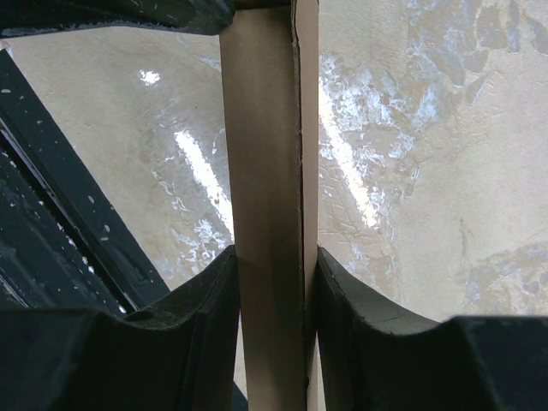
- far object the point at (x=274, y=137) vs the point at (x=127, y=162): The point at (x=127, y=162).
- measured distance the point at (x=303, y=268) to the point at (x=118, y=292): 0.213 metres.
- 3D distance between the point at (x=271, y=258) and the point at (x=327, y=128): 0.147 metres.
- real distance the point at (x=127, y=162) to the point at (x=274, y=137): 0.172 metres.
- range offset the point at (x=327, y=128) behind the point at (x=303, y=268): 0.122 metres.
